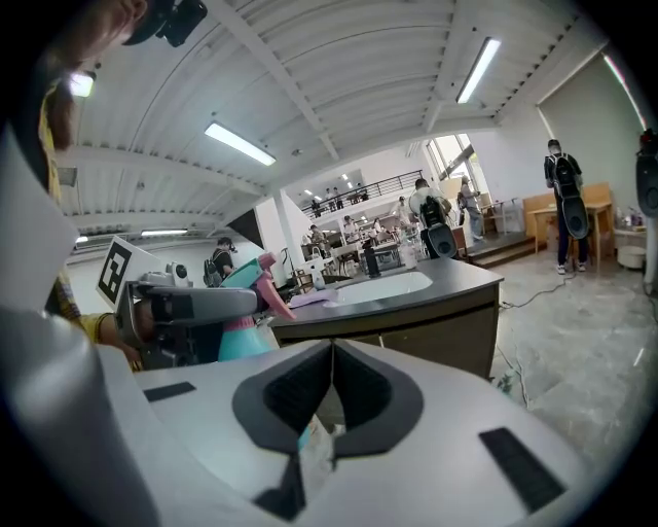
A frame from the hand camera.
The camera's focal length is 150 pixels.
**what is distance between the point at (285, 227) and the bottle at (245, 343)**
About 11.8 feet

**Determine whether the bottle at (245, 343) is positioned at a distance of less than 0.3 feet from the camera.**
No

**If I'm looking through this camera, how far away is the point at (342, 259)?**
About 12.8 feet

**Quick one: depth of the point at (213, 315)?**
About 0.4 feet

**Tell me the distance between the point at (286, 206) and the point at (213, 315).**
About 12.5 feet

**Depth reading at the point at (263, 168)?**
About 9.0 feet

